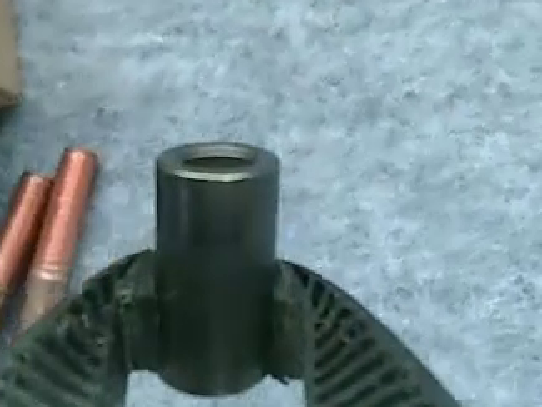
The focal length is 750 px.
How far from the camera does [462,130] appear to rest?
16.6 cm

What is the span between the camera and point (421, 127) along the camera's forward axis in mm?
167

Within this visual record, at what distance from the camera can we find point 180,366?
11.8 centimetres

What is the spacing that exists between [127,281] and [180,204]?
0.017 metres

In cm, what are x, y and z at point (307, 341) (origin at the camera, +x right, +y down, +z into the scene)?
(0.5, 1.9, 10.8)

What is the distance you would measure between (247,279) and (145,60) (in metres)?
0.083

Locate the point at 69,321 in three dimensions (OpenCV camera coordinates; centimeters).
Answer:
(-2.9, 1.6, 10.8)

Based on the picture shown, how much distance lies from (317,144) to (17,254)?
0.243ft

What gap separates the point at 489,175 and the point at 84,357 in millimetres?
100

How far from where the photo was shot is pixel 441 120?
16.6 centimetres

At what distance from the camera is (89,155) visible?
0.175 m

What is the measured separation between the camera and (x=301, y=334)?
113 mm

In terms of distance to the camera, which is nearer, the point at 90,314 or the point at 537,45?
the point at 90,314

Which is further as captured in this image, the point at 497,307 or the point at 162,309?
the point at 497,307

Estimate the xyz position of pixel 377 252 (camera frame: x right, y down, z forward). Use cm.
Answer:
(2.3, 1.1, 16.7)

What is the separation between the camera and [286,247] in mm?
170

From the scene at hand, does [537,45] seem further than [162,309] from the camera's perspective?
Yes

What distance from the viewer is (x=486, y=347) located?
6.45 inches

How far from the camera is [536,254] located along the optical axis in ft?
0.534

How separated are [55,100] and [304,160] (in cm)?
6.3
